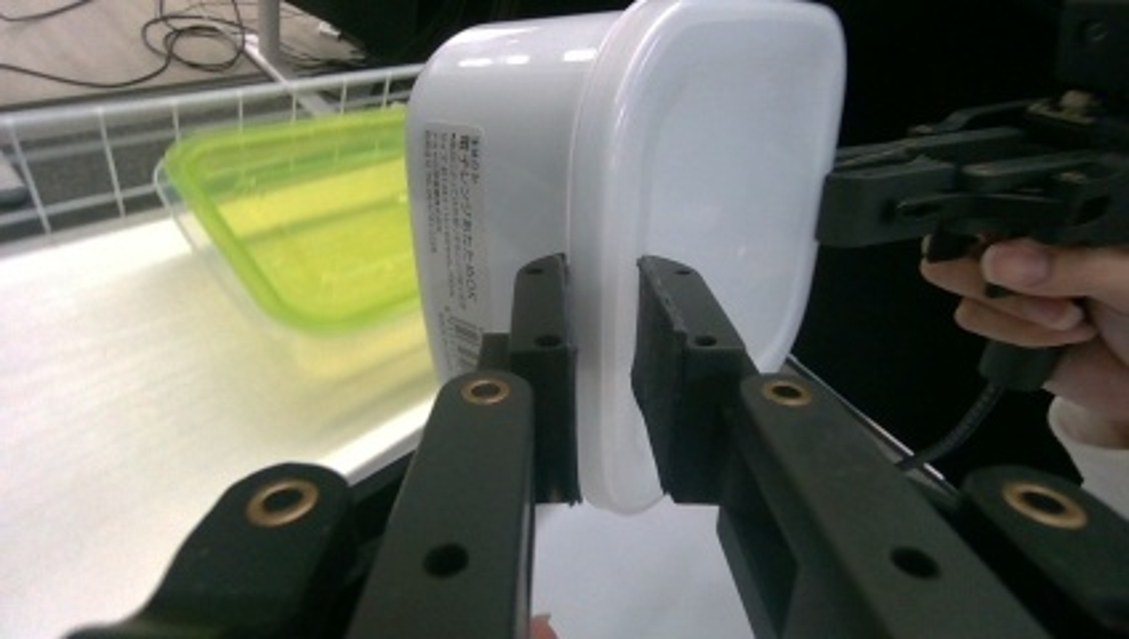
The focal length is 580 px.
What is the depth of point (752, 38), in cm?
14.9
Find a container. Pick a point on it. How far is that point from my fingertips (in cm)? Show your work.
Where the fingertips would meet: at (616, 352), depth ≈ 11.2 cm
Container: at (621, 134), depth ≈ 11.4 cm
Forward = object depth - fingertip depth = 11.4 - 11.2 = 0.2 cm
Right of the fingertips ≈ 0.1 cm
Down from the fingertips ≈ -4.3 cm
Distance = √(forward² + right² + down²) = √(0.2² + 0.1² + (-4.3)²) = 4.3 cm
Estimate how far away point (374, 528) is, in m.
0.070
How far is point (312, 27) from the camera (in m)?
2.040
